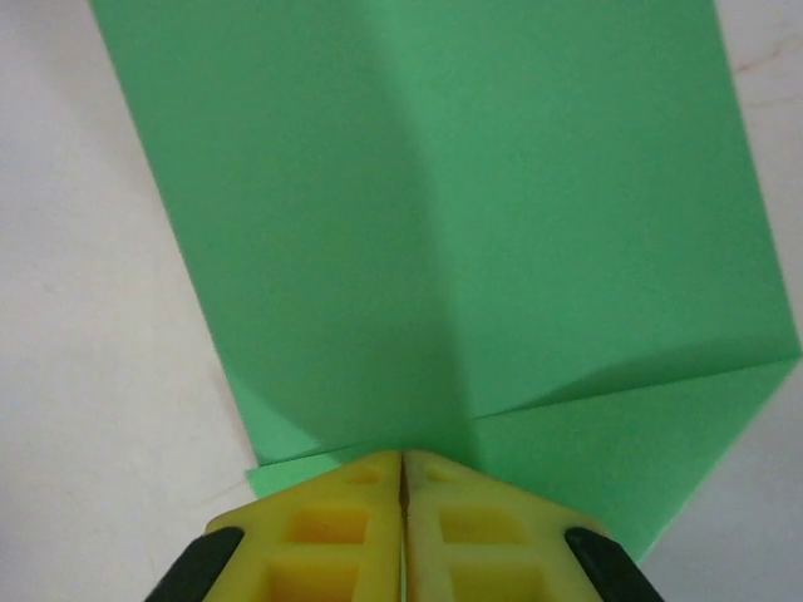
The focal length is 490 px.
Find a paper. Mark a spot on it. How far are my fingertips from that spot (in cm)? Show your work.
Where the fingertips would meet: pixel (406, 477), depth ≈ 9.4 cm
Paper: pixel (453, 213), depth ≈ 8.3 cm
Ahead = object depth - fingertip depth = 8.3 - 9.4 = -1.1 cm
Right of the fingertips ≈ 0.8 cm
Down from the fingertips ≈ -4.8 cm
Straight-line distance = √(ahead² + right² + down²) = √((-1.1)² + 0.8² + (-4.8)²) = 5.0 cm
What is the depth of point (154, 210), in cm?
11.0
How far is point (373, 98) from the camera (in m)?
0.09
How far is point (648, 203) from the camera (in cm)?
7.2
